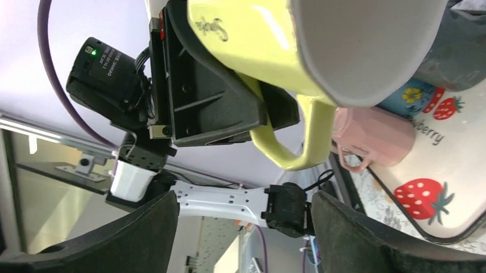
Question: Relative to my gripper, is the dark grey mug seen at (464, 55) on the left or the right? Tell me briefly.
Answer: Easy: right.

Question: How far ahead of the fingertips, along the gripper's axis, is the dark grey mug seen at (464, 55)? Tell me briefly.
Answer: Estimated 0.227 m.

